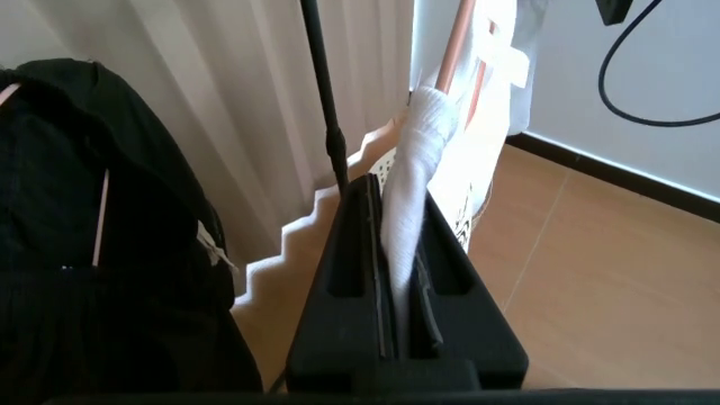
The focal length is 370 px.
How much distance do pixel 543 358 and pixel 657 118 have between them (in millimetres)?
821

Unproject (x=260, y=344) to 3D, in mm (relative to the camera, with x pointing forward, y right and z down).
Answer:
(1166, -318, 461)

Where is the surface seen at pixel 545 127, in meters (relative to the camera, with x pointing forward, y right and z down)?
(1.261, 0.646, -0.258)

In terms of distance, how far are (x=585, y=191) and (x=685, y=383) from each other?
2.206ft

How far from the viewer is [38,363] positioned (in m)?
0.237

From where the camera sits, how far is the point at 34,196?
28.5 cm

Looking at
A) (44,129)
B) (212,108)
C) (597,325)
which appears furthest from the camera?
(597,325)

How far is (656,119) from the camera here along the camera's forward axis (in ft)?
3.704

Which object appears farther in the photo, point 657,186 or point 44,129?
point 657,186

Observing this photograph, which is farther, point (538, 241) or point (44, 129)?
point (538, 241)

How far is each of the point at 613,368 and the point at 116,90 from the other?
1316mm

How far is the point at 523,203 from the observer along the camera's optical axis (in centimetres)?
140.0

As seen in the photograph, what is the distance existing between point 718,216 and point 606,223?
1.113 ft

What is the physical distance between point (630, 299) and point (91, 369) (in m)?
1.378

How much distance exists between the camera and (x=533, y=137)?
1328 mm

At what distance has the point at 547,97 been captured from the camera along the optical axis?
1.168 meters

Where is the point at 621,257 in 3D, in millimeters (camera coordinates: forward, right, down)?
(1220, 887, 187)

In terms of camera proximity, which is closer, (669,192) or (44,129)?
(44,129)

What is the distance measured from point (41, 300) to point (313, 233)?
3.757ft

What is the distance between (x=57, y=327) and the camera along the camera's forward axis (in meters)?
0.248

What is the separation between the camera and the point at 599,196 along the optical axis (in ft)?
4.514

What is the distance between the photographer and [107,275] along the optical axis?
28.1cm

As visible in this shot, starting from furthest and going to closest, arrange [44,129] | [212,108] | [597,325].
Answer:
[597,325]
[212,108]
[44,129]
